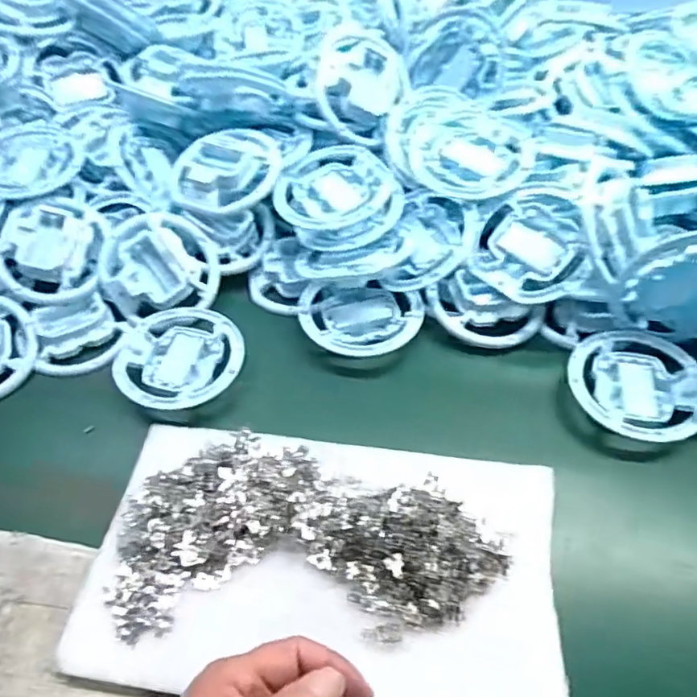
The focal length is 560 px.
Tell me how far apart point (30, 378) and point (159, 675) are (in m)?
0.289

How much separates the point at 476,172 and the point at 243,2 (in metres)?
0.439

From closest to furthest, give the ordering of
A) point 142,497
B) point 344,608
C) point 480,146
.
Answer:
point 344,608, point 142,497, point 480,146

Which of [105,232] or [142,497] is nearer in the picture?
[142,497]

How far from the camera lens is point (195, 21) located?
0.777 meters

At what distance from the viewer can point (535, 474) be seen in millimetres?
409

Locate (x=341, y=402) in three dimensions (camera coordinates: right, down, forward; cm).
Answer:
(-0.6, 5.1, 48.5)

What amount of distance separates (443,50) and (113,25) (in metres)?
0.369

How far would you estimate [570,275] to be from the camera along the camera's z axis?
0.486 metres

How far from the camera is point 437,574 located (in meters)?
0.344

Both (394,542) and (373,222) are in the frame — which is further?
(373,222)

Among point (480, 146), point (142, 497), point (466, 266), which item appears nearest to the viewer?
point (142, 497)

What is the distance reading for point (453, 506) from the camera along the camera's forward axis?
15.19 inches

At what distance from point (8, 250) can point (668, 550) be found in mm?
597

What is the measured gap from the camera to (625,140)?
23.07 inches

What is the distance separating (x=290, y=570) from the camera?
1.171 feet

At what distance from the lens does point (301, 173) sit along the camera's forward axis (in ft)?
1.845

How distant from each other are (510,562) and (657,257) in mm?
261

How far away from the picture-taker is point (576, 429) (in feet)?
1.520

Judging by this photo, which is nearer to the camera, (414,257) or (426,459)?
(426,459)

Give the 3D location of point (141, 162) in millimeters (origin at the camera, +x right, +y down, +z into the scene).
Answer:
(-207, -178, 590)

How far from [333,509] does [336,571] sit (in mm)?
44

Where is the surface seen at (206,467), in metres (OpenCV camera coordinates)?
(-0.102, 0.088, 0.393)
